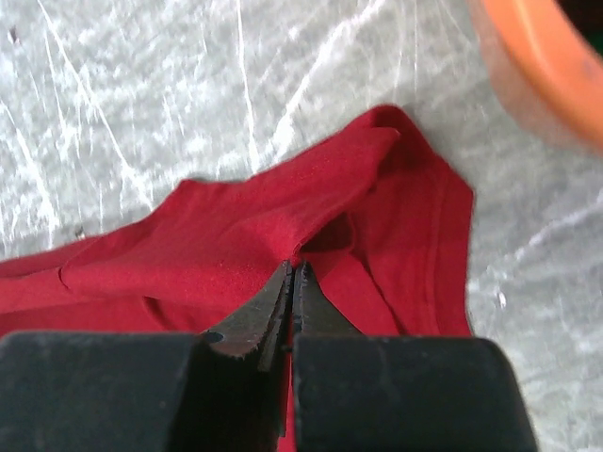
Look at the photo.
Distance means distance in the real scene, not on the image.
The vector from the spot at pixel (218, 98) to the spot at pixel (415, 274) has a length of 19.5 centimetres.
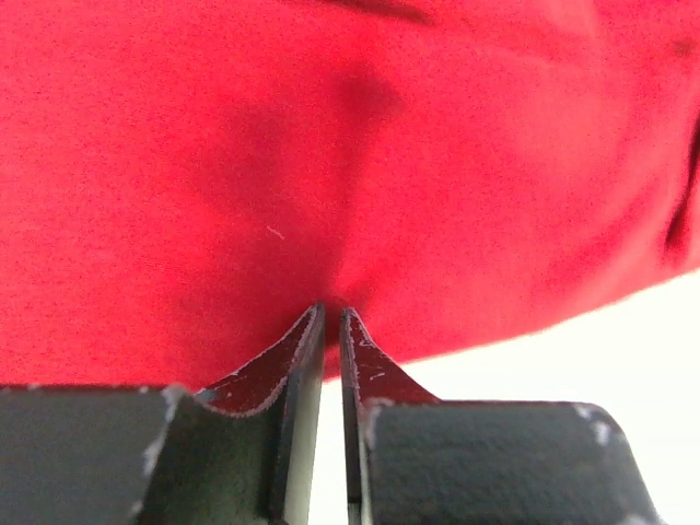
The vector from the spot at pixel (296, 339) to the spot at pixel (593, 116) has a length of 14.6 centimetres.
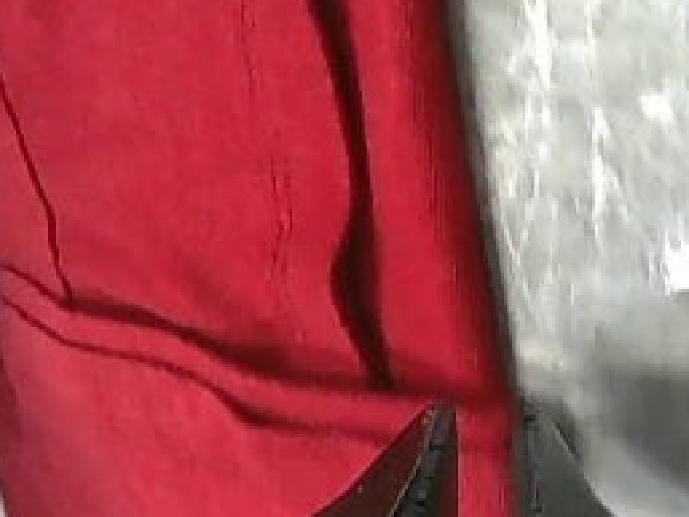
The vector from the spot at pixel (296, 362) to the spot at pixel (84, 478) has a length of 12.6 centimetres.
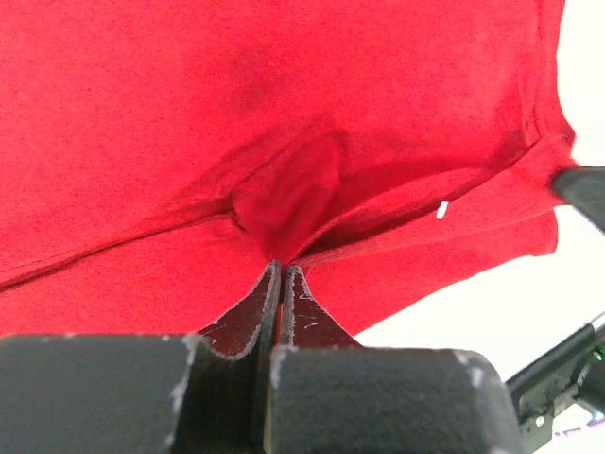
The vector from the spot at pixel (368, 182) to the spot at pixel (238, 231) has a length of 7.9 centimetres.
